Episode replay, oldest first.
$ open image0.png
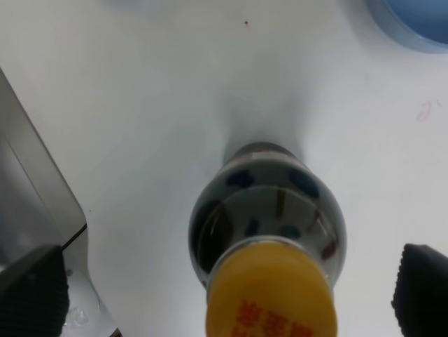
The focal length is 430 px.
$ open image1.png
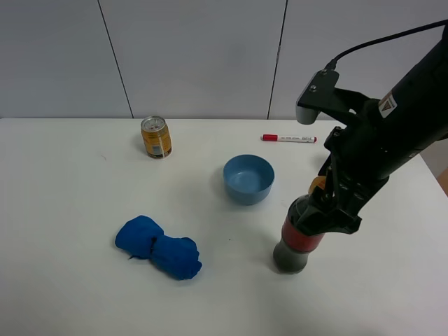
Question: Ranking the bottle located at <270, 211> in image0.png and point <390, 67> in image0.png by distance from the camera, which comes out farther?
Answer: Point <390, 67> in image0.png

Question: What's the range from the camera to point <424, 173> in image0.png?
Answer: 0.338 m

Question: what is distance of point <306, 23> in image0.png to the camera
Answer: 0.329 m

